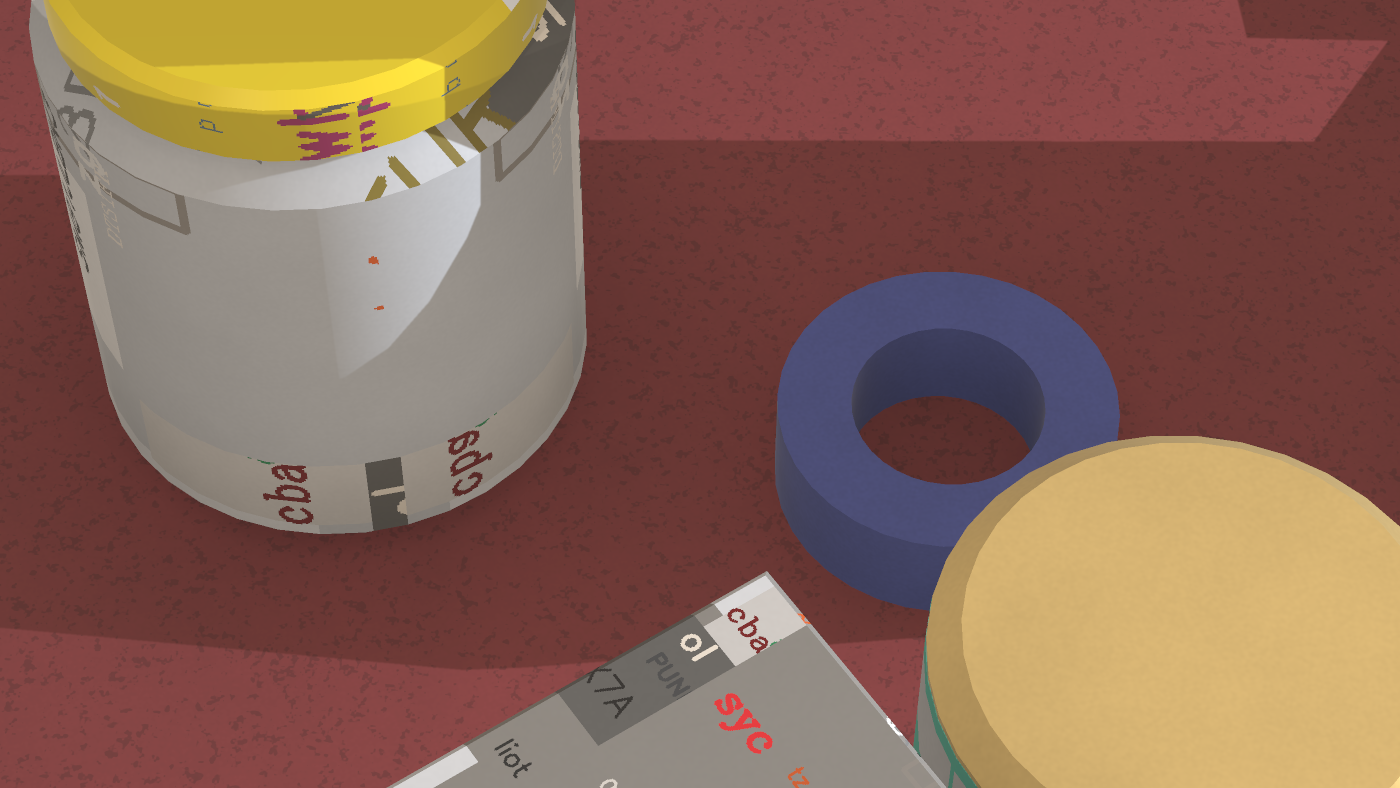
the depth at the point at (54, 158), in cm?
61.0 cm

does the point at (206, 333) sit further than 24 cm away from the lens
yes

Work out how far the point at (1164, 249) is from the camera's viewpoint. Answer in cm.
59.9 cm

Which object lies further away from the lens, the point at (1114, 654) or the point at (345, 191)?
the point at (345, 191)

Give the depth of the point at (446, 444) relative to the camera. Answer in cm.
54.3 cm

